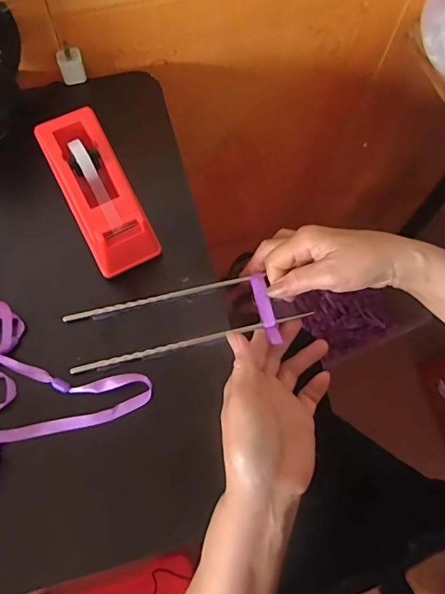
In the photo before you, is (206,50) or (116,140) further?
(206,50)

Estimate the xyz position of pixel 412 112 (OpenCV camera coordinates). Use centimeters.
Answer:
(34.3, -33.6, 82.2)

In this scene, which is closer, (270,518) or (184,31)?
(270,518)

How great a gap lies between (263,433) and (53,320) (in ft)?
0.719

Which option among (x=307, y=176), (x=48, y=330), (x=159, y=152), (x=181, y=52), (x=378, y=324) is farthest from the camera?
(x=378, y=324)

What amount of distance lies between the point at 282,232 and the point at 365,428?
32.73 inches

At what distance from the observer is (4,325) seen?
1.308 feet

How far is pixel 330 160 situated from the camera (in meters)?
0.927

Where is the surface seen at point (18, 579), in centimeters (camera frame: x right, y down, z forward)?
(-15.0, 20.6, 34.8)

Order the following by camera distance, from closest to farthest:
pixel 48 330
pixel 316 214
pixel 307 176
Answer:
pixel 48 330 → pixel 307 176 → pixel 316 214

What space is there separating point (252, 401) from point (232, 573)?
118 mm

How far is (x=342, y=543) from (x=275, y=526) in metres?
0.205

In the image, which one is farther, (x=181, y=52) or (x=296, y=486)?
(x=181, y=52)

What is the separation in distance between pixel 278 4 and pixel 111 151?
0.311 metres

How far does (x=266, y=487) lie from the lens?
1.096 feet

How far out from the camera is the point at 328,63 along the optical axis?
661 millimetres

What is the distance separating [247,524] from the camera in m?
0.336

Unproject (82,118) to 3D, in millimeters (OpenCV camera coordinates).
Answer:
(-134, -172, 426)

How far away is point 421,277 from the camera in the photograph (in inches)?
15.29

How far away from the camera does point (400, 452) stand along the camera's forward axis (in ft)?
3.687

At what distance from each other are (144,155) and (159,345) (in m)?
0.220

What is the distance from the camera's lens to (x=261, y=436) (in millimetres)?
342

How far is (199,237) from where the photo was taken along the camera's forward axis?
0.460 metres
